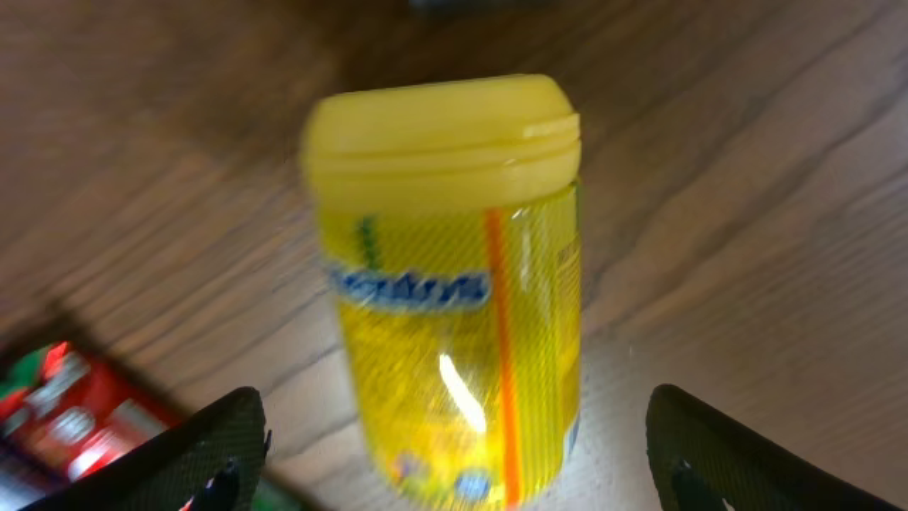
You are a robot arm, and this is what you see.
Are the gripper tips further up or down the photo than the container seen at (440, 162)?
down

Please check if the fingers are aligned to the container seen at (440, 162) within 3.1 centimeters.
no

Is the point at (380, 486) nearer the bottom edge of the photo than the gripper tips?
yes

